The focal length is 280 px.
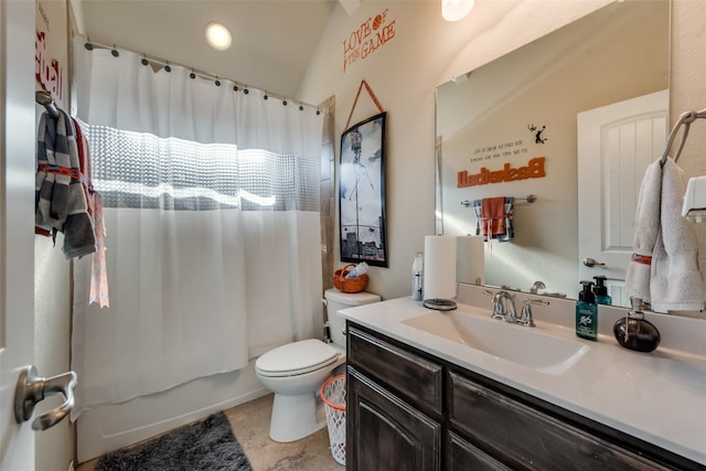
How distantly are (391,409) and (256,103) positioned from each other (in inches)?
75.7

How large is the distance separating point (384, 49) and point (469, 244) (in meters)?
1.26

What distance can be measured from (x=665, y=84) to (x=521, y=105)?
39 cm

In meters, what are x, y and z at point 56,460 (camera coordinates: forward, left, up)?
(1.07, 1.13, -0.86)

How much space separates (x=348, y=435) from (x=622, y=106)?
1.52m

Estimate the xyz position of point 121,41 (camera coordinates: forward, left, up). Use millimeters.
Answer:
(1760, 1458, 1225)

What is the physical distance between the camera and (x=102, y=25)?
1688 mm

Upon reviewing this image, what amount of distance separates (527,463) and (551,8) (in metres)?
1.44

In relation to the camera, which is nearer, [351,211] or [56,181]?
[56,181]

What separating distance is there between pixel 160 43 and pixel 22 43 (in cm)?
180

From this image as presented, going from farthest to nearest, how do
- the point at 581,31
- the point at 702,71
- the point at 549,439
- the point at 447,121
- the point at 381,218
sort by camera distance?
the point at 381,218, the point at 447,121, the point at 581,31, the point at 702,71, the point at 549,439

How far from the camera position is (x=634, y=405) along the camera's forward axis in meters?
0.54

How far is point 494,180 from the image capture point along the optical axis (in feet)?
3.94

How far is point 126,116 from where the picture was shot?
1472 millimetres

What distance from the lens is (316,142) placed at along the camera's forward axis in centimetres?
213

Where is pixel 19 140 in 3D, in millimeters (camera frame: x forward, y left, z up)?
(457, 547, 156)

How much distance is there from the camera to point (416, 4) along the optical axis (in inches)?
57.7

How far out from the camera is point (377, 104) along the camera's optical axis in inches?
67.9

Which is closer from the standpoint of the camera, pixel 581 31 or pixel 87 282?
pixel 581 31

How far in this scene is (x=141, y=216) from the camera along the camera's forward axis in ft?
4.96

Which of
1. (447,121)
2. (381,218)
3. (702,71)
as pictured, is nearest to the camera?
(702,71)

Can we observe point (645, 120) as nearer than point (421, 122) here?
Yes

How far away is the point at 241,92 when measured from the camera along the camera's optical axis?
1.83m
